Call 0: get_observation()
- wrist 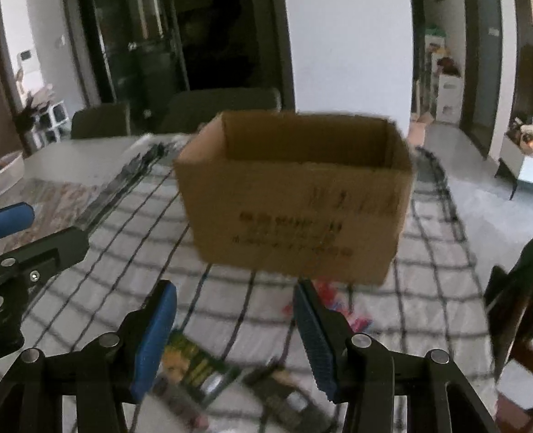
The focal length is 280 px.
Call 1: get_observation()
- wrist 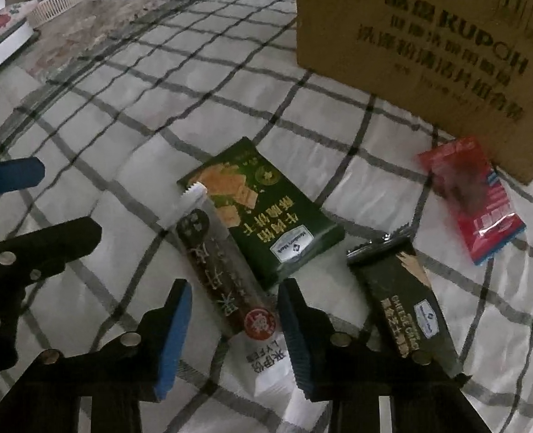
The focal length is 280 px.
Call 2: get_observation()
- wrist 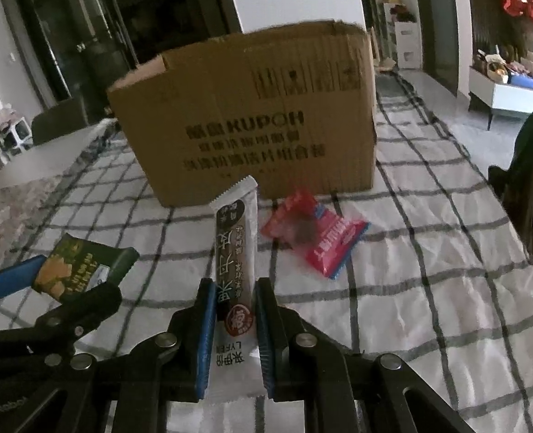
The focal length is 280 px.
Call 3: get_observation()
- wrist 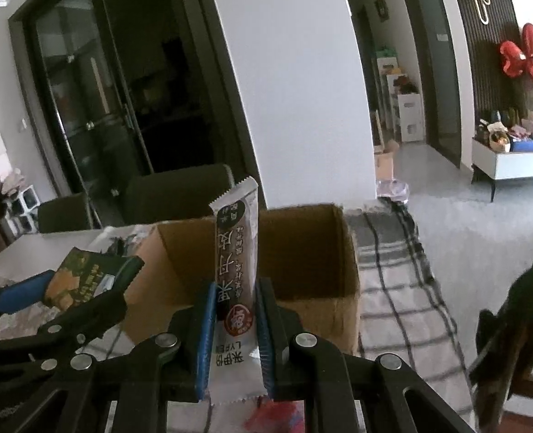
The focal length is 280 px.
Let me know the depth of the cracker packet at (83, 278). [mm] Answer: 143
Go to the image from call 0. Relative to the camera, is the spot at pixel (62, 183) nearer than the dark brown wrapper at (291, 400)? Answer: no
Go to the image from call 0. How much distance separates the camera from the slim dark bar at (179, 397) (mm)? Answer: 202
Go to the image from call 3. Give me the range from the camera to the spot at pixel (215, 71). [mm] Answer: 1316
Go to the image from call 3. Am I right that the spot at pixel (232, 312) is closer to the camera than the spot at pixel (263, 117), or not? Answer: yes
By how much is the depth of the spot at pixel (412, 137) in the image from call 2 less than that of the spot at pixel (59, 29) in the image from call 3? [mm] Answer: 870
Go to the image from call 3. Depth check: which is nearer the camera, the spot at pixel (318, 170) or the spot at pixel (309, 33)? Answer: spot at pixel (309, 33)
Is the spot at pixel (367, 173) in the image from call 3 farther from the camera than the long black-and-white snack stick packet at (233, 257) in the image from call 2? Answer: yes
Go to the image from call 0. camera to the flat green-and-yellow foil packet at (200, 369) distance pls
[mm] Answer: 230
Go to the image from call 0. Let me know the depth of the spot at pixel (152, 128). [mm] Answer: 1847
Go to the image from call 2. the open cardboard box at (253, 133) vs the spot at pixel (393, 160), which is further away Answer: spot at pixel (393, 160)
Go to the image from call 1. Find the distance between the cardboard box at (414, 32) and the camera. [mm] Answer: 138
